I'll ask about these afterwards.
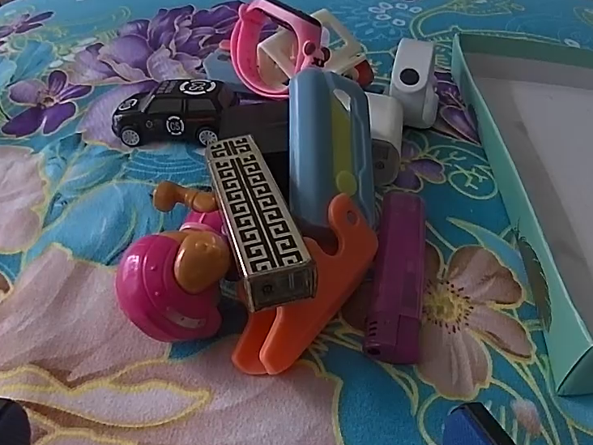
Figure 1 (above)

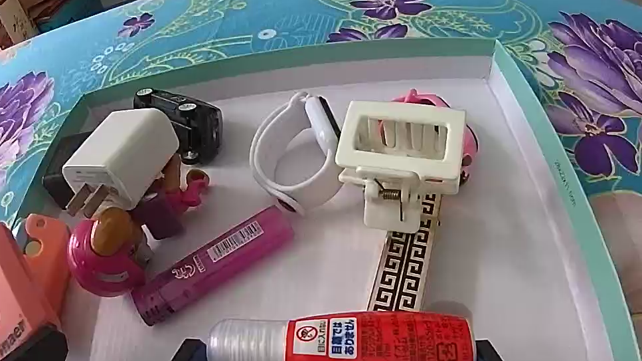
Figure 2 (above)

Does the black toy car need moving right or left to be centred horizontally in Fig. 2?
right

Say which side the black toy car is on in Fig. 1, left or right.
left

